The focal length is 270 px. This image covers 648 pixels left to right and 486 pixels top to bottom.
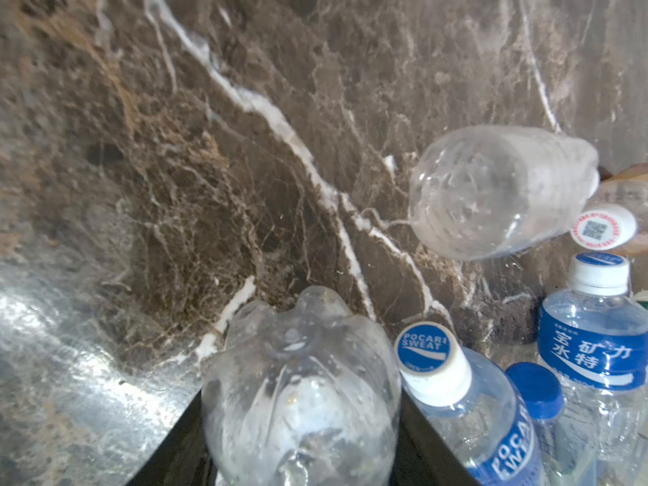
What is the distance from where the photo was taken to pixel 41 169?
0.076 meters

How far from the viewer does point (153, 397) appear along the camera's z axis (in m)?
0.104

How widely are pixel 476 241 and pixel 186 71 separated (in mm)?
127

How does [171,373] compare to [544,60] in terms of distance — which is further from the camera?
[544,60]

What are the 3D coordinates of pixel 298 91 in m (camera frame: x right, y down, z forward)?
(-0.011, -0.060, 0.115)

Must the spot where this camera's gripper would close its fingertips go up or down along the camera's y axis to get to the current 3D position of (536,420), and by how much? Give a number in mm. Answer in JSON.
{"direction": "down", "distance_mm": 66}

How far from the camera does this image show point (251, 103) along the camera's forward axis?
0.105 meters

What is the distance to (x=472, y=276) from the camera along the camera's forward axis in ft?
0.663

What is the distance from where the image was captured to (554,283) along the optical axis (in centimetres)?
26.9

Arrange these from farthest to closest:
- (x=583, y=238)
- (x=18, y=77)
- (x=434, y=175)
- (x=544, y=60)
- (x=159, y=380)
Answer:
(x=583, y=238) > (x=544, y=60) > (x=434, y=175) > (x=159, y=380) > (x=18, y=77)

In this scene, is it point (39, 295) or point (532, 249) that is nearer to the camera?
point (39, 295)

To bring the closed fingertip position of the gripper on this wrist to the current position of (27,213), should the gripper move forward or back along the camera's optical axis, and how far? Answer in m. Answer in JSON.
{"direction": "back", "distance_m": 0.018}

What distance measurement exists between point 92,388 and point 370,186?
0.143 metres

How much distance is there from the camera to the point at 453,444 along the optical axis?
13.3 centimetres

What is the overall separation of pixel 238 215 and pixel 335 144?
5.5cm

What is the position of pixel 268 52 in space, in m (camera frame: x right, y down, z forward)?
(-0.022, -0.071, 0.106)

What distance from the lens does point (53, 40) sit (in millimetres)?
73

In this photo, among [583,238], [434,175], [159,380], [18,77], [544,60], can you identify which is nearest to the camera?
[18,77]

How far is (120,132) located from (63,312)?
0.060 meters

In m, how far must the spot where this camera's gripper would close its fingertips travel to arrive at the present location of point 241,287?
0.048

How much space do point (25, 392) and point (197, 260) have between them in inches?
2.68

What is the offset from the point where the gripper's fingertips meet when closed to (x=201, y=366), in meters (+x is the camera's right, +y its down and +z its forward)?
(-0.043, -0.001, 0.019)

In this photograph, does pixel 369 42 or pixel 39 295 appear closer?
pixel 39 295

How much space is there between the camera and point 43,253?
0.260 ft

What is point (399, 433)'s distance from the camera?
77 millimetres

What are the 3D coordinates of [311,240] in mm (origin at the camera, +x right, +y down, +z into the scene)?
(-7, -1, 130)

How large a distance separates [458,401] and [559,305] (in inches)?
6.60
